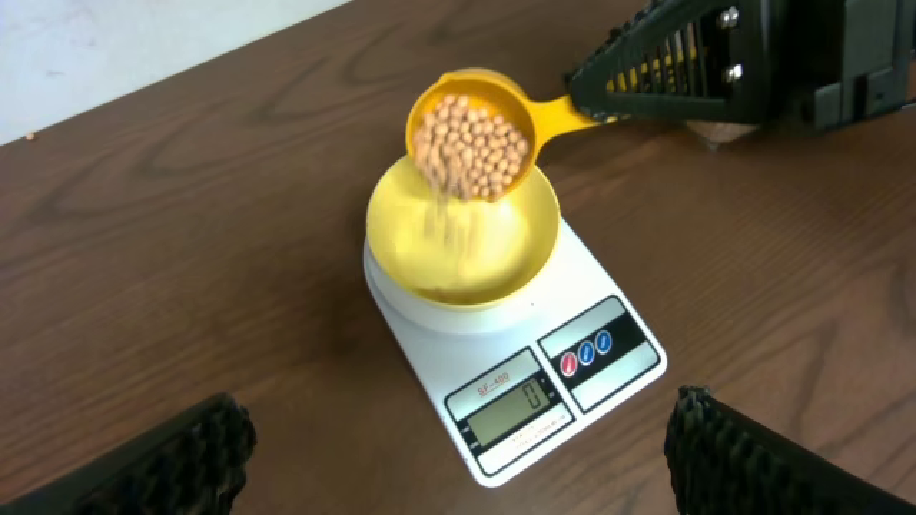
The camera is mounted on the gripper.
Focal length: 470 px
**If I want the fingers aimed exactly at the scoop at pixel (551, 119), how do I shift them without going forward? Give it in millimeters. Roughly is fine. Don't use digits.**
Right: forty-two millimetres / up: thirty-five millimetres

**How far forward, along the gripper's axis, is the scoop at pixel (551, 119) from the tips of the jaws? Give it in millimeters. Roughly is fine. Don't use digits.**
One hundred forty-eight millimetres

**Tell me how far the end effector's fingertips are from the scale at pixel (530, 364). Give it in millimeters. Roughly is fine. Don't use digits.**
Two hundred twenty-one millimetres

